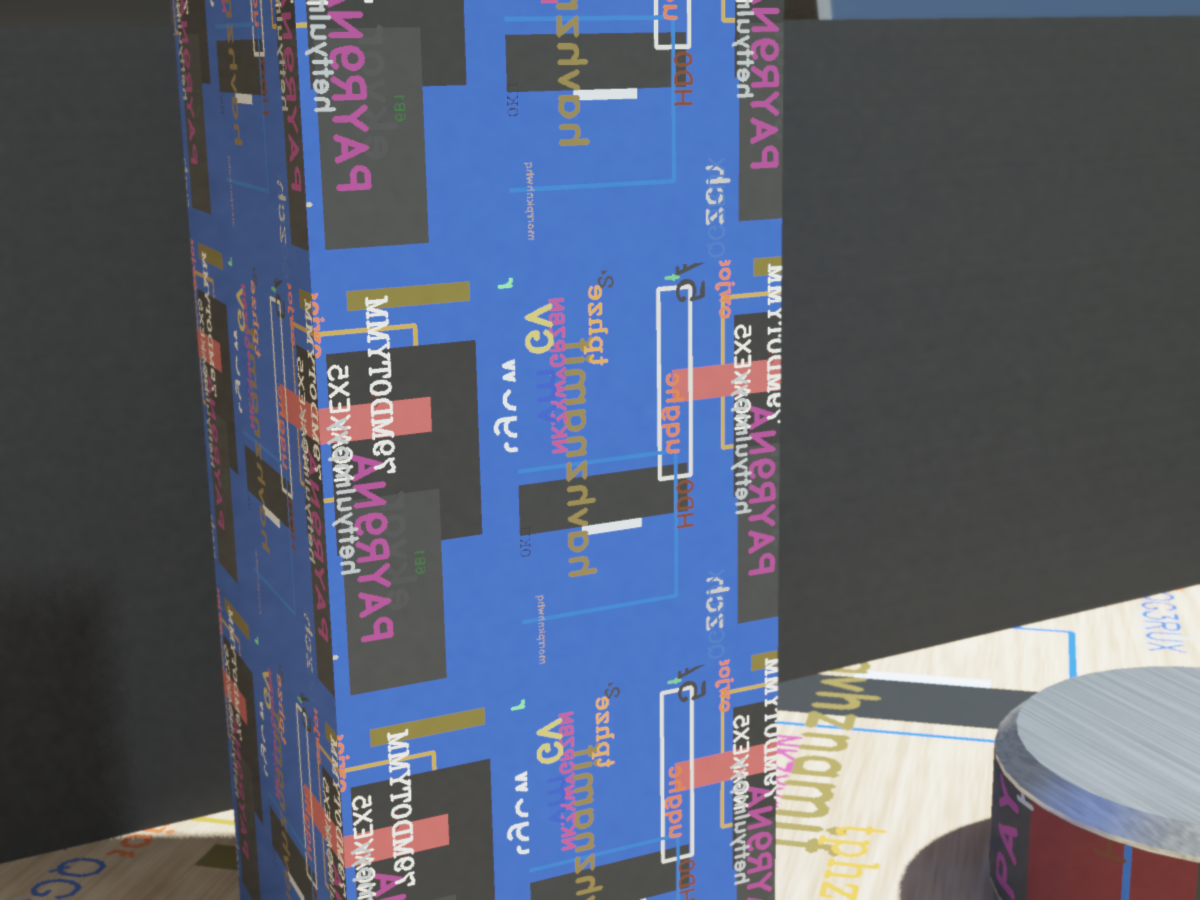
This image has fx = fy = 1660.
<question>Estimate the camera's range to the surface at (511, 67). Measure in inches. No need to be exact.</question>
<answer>9 inches</answer>
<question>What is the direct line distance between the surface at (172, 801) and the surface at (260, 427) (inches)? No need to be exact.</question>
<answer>5 inches</answer>
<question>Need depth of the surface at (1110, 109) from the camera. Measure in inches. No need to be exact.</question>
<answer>18 inches</answer>
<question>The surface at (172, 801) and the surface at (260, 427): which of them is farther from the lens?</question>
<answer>the surface at (172, 801)</answer>
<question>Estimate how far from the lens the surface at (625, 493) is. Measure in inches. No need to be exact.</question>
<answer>10 inches</answer>
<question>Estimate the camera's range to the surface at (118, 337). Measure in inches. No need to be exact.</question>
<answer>13 inches</answer>
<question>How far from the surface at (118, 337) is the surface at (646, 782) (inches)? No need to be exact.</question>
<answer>6 inches</answer>
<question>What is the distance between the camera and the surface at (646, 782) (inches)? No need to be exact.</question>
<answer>11 inches</answer>
